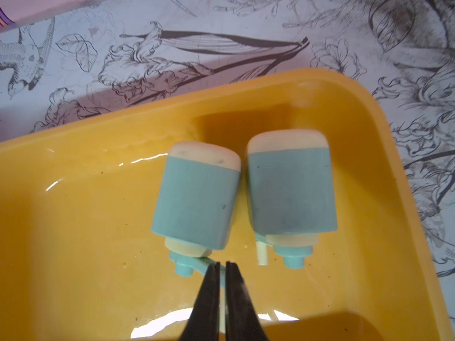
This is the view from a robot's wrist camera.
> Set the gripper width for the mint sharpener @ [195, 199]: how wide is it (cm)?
About 5.3 cm.
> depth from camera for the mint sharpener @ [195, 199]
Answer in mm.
The mint sharpener @ [195, 199] sits about 128 mm away.
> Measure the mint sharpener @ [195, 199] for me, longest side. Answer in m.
around 0.088 m
